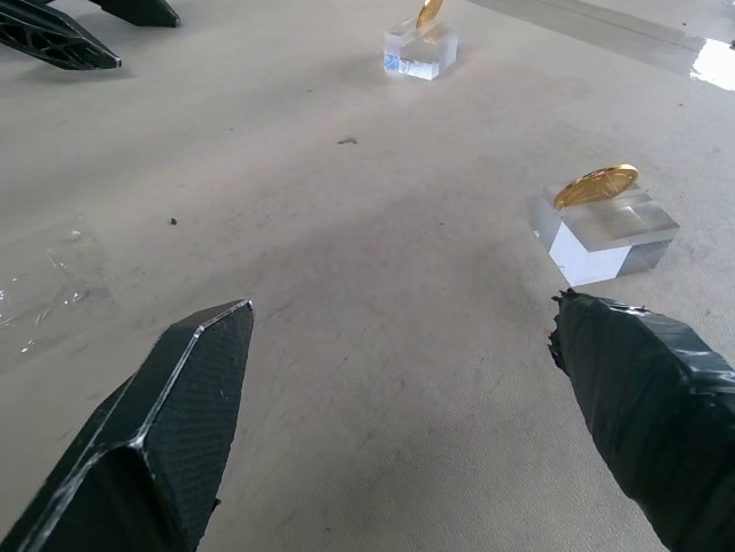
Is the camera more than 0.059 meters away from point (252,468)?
Yes
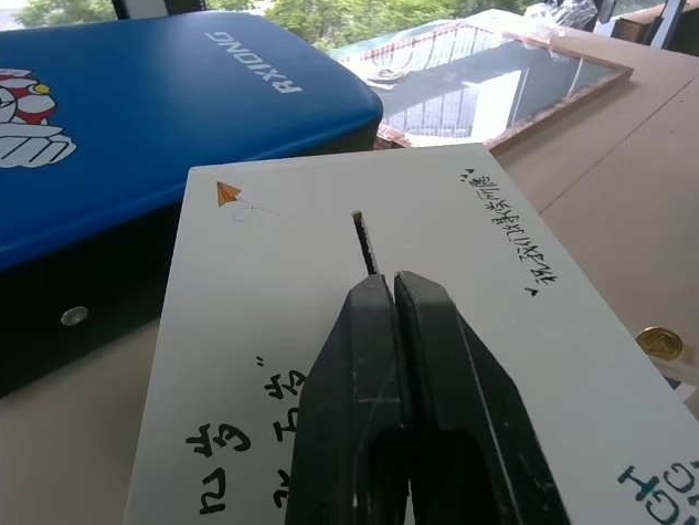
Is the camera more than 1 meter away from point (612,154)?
No
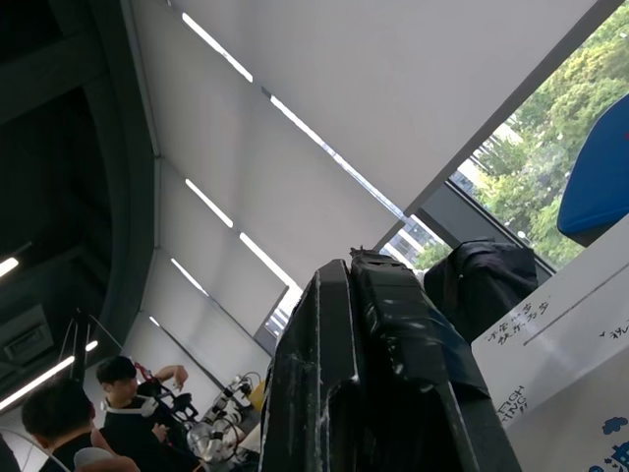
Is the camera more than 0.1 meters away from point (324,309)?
No
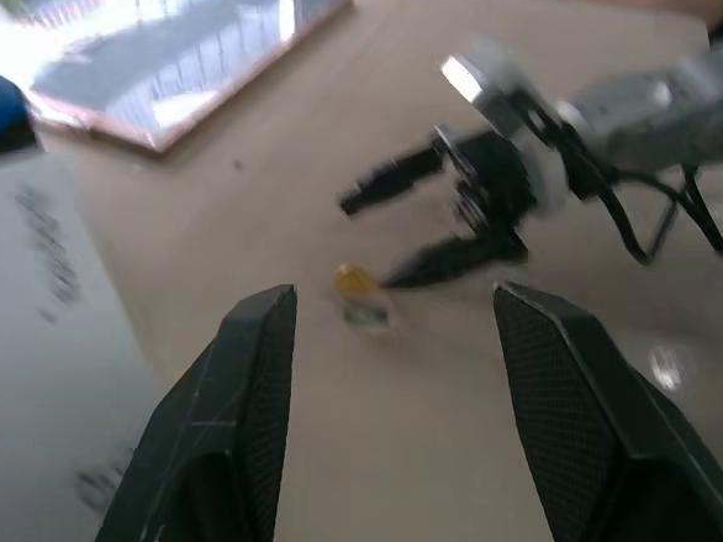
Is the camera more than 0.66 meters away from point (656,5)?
Yes
